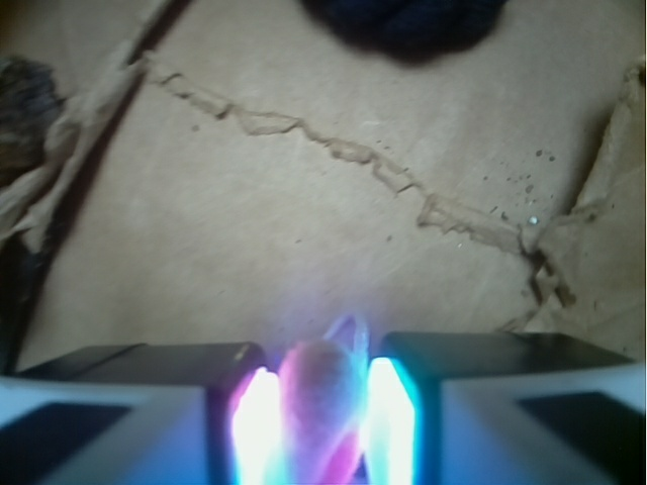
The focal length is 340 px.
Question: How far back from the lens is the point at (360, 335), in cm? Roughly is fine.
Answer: In camera coordinates, the point at (360, 335) has a depth of 7 centimetres.

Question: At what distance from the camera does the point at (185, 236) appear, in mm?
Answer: From the lens, the point at (185, 236) is about 77 millimetres away.

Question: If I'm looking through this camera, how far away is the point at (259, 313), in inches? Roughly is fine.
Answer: The estimated depth of the point at (259, 313) from the camera is 3 inches.

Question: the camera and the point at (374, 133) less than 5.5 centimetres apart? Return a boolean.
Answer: False

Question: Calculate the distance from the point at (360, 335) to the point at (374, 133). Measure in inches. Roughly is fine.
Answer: Measured in 3D, the distance from the point at (360, 335) to the point at (374, 133) is 2 inches.

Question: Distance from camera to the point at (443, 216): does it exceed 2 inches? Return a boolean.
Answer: True

